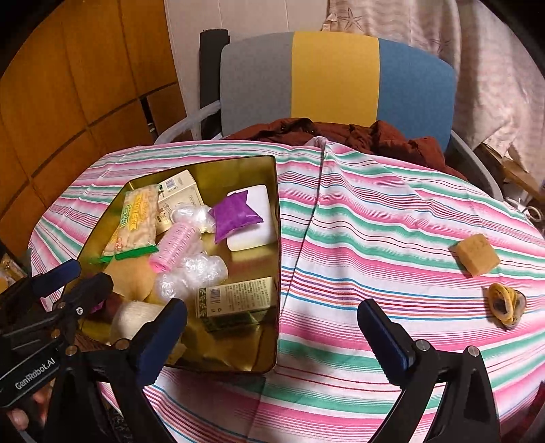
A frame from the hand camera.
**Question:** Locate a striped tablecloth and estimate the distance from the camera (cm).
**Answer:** (374, 231), 25.8 cm

